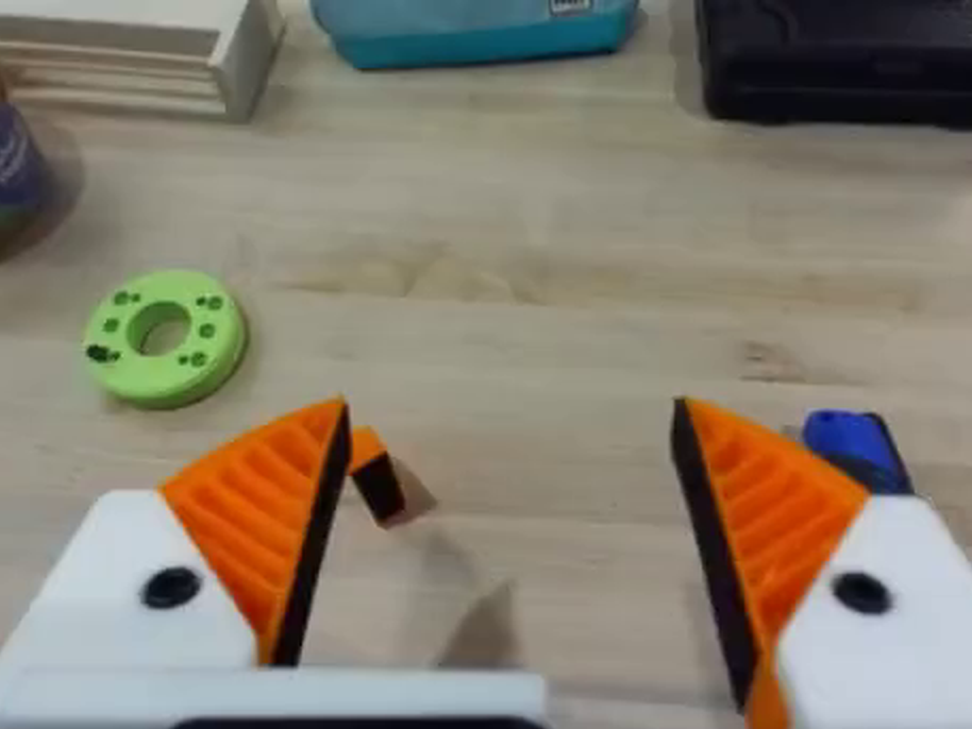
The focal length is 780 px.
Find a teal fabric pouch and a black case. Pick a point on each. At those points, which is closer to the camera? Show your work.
Teal fabric pouch: pixel (392, 32), depth ≈ 55.7 cm
Black case: pixel (936, 62), depth ≈ 50.4 cm
Depths: 50.4 < 55.7
Answer: black case
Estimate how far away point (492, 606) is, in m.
0.40
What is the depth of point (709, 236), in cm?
50.5
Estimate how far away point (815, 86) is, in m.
0.52
